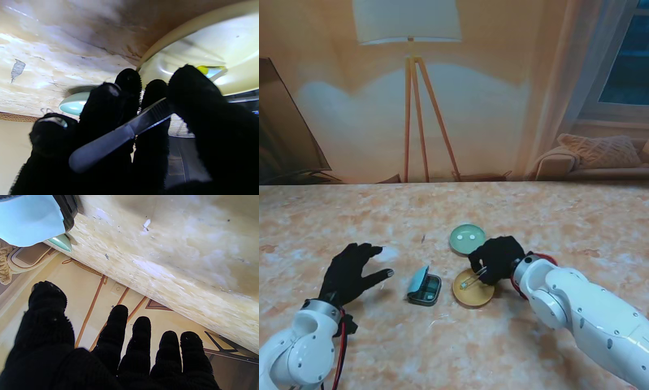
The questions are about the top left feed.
Query: Can you estimate how far the spot at (x=258, y=107) is from the yellow dish seen at (x=243, y=49)?
Result: 4.8 in
Query: Please tell me whether the spot at (x=114, y=27) or the spot at (x=257, y=77) is farther from the camera.
Result: the spot at (x=257, y=77)
Query: I want to know how far the spot at (x=187, y=115) is from the camera.
Result: 2.8 in
Query: distance the spot at (x=114, y=27) and the spot at (x=227, y=24)
Result: 2.3 in
Query: Say the depth of the yellow dish seen at (x=243, y=49).
Result: 4.0 in
Query: What depth would a depth sensor at the camera report for the spot at (x=258, y=107)?
Result: 7.4 in
